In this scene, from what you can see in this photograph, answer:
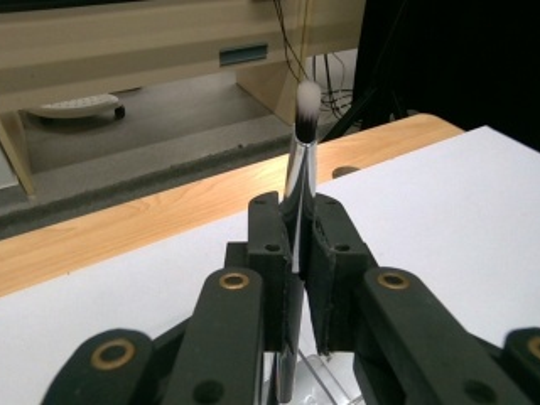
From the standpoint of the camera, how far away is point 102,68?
3.869 ft

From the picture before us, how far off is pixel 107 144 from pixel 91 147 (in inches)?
2.47

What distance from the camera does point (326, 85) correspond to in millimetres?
1845

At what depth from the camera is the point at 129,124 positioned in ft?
5.50

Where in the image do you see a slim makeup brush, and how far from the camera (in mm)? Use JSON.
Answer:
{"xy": [304, 135], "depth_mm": 86}

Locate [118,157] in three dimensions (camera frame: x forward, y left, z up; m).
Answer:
(1.469, 0.620, 0.184)

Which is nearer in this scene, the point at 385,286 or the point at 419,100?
the point at 385,286

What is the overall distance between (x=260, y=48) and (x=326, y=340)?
151.7cm

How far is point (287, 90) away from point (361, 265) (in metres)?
1.70

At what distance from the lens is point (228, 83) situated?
2081mm

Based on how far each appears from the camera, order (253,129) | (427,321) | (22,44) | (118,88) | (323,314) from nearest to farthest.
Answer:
1. (427,321)
2. (323,314)
3. (22,44)
4. (118,88)
5. (253,129)

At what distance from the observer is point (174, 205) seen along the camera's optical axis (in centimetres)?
42.3

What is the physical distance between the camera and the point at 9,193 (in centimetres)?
122.6

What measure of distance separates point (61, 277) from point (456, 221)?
39.8 cm

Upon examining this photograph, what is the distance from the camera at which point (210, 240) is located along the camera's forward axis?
0.36 metres

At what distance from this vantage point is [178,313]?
296 mm

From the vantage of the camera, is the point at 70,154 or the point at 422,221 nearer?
the point at 422,221

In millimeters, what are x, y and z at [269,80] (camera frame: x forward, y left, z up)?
(1797, 6, 602)
